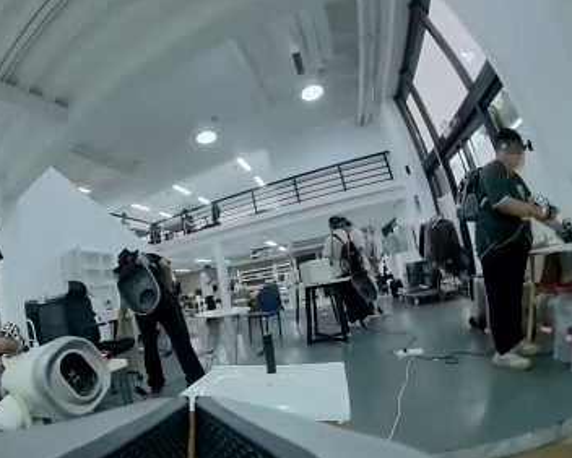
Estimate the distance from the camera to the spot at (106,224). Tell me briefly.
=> The depth of the spot at (106,224) is 13.3 ft.
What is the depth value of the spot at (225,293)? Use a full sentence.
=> Measured from the camera, the spot at (225,293) is 20.7 ft away.
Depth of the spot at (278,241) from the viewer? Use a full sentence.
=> The distance between the lens and the spot at (278,241) is 26.0 ft.
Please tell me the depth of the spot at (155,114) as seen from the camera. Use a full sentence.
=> In this image, the depth of the spot at (155,114) is roughly 18.3 ft.
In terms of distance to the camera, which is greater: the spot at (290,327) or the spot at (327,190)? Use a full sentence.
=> Between the spot at (290,327) and the spot at (327,190), the object deeper in the scene is the spot at (327,190).
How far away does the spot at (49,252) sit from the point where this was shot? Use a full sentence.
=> The distance between the lens and the spot at (49,252) is 8.3 ft.
